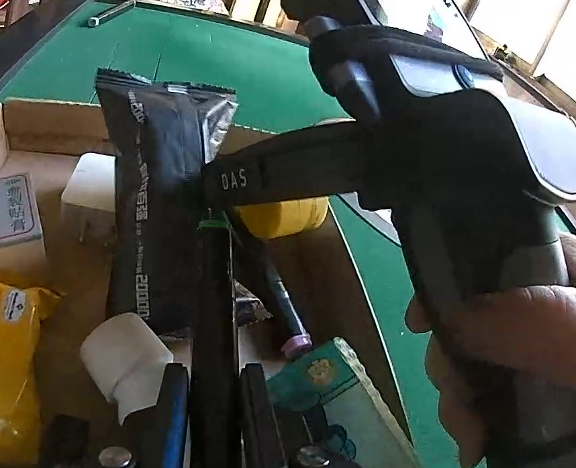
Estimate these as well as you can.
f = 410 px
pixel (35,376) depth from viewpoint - 0.129 meters
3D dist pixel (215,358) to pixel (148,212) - 0.066 meters
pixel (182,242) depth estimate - 0.149 meters
